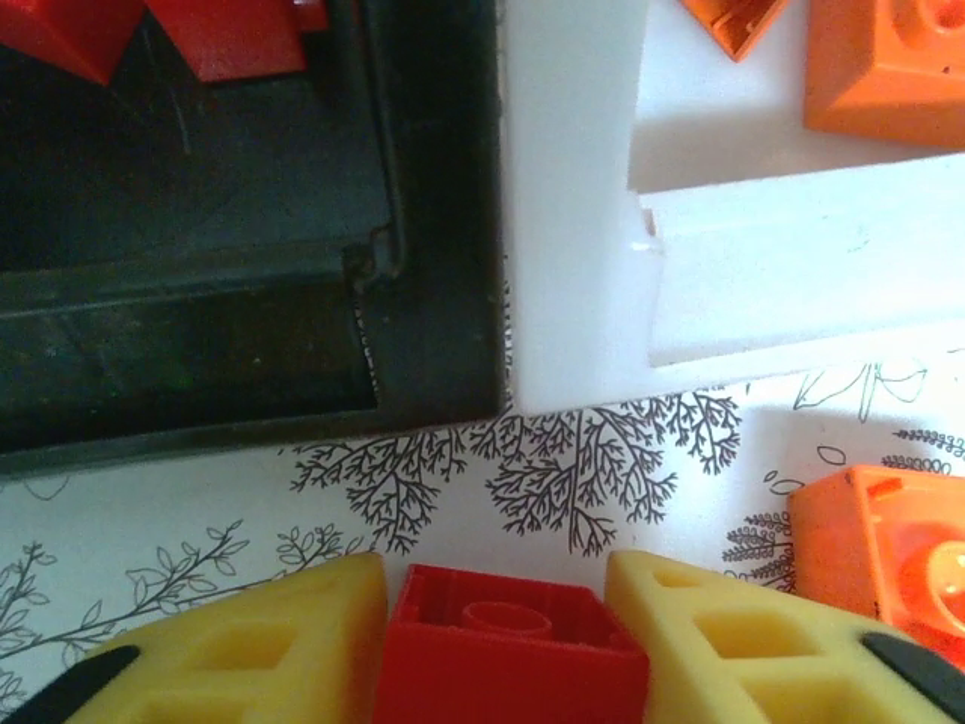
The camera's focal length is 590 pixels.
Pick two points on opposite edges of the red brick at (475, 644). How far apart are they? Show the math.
Actual size: about 3.2 cm
Endpoints: (386, 644), (637, 644)
Size in the image = 637 - 386 = 251 px
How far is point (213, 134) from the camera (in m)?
0.104
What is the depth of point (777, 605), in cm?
7.1
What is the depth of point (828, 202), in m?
0.063
